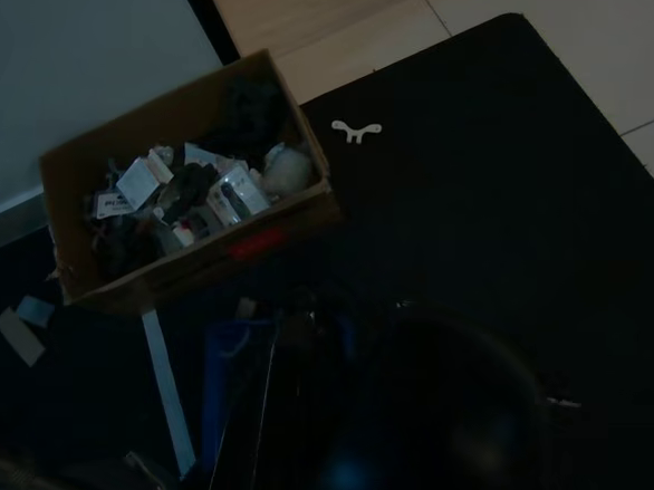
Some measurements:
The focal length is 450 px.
[request] Tell me the distance from the camera to the open cardboard box seen at x=188, y=201. (Unit: millimetres) A rough figure will do.
[reply] roughly 826 mm
[request] What's the distance from my viewpoint to the spot at x=98, y=203? (Unit: millimetres) A rough figure will do.
[reply] roughly 872 mm
[request] how far away is the spot at x=98, y=46 from the camera in this shot
(Unit: millimetres) A rough figure will do.
[reply] roughly 744 mm
